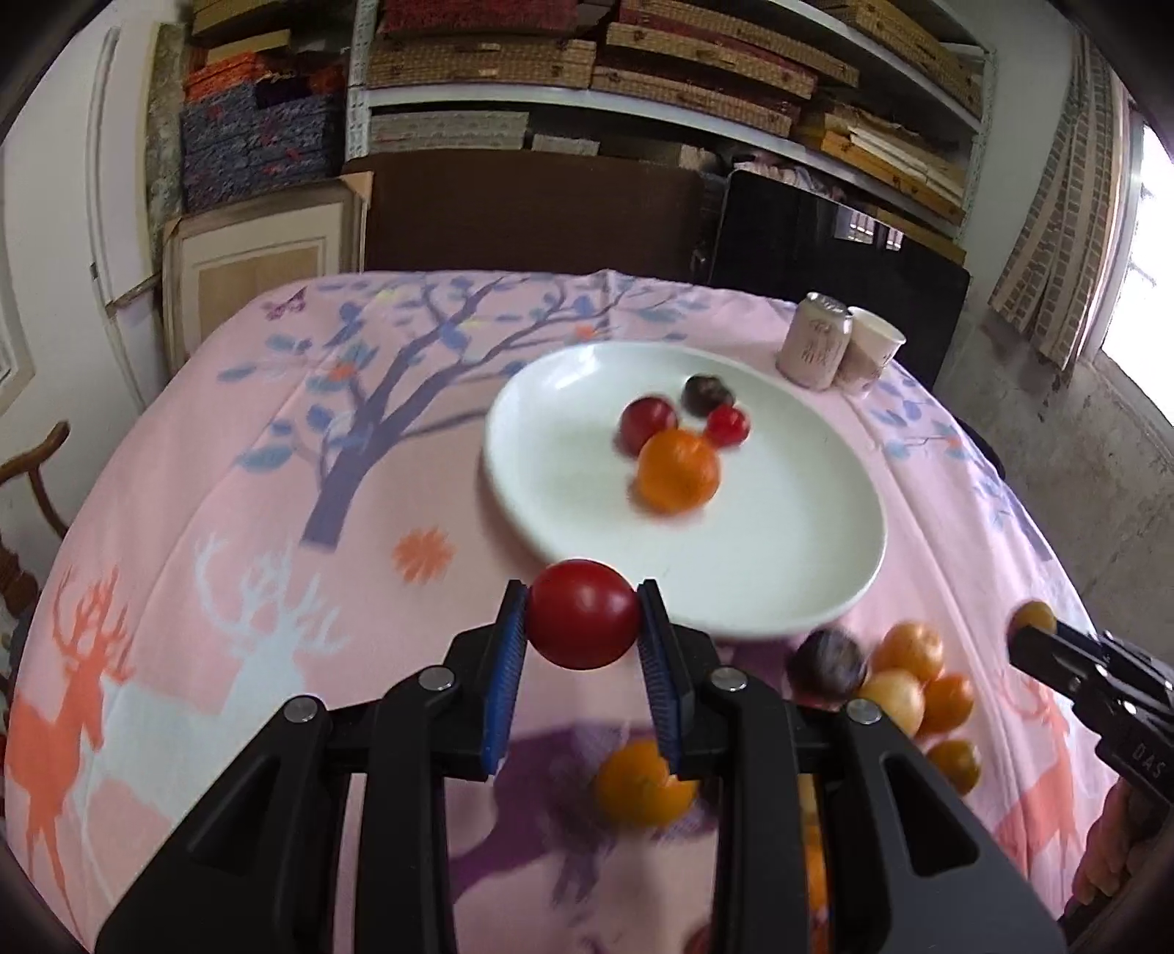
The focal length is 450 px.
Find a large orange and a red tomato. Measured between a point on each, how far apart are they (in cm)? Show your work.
Large orange: pixel (679, 468), depth ≈ 23.2 cm
Red tomato: pixel (580, 610), depth ≈ 10.3 cm
Offset across the image ≈ 6.4 cm
Depth offset = 23.2 − 10.3 = 12.9 cm
Total distance = √(offset across the image² + depth offset²) = √(6.4² + 12.9²) = 14.4 cm
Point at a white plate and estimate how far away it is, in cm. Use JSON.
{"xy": [789, 541], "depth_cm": 25.2}
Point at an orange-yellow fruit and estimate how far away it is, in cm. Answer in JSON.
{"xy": [637, 793], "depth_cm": 12.5}
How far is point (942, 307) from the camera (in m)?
1.05
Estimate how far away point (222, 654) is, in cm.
15.0
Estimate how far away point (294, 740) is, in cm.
5.5
